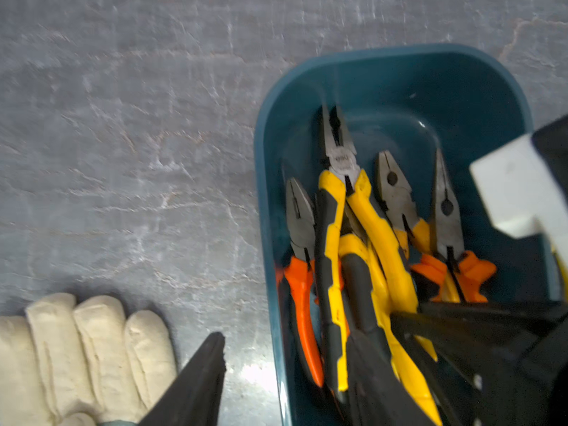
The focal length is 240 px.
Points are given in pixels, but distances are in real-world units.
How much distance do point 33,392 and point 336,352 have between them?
224 millimetres

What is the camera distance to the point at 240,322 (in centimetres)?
19.8

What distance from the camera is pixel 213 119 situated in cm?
19.9

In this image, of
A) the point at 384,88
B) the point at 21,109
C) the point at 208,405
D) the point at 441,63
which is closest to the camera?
the point at 208,405

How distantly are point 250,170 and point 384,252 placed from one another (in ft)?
0.386

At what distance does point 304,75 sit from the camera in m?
0.140

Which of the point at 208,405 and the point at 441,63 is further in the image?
the point at 441,63

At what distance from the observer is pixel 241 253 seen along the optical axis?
199mm

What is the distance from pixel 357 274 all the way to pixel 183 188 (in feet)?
0.488

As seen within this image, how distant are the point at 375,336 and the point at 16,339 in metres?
0.254

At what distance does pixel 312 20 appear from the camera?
204mm

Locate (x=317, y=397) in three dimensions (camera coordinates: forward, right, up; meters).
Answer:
(0.176, 0.024, -0.126)

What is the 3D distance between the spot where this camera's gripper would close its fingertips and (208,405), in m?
0.031

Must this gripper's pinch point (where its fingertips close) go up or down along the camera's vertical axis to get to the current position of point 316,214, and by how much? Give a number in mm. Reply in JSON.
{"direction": "up", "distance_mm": 48}

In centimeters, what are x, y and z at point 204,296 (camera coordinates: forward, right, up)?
(19.7, -6.6, -6.4)

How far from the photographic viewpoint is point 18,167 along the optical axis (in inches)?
7.55

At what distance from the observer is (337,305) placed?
151mm

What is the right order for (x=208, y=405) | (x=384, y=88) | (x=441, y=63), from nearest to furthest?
(x=208, y=405)
(x=441, y=63)
(x=384, y=88)

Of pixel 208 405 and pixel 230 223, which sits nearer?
pixel 208 405

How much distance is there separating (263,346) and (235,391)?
1.62 inches

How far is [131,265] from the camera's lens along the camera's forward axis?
0.195 meters

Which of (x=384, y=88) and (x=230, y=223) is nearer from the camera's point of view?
(x=384, y=88)

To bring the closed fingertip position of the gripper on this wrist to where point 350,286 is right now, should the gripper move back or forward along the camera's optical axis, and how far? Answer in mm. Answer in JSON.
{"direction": "forward", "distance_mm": 60}

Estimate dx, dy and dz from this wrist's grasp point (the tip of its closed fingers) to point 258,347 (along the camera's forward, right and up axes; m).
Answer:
(0.103, -0.019, -0.054)

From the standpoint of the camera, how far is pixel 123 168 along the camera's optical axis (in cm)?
19.5

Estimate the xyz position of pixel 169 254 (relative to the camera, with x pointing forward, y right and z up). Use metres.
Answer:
(0.196, -0.094, -0.032)

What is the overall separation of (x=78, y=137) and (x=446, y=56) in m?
0.274
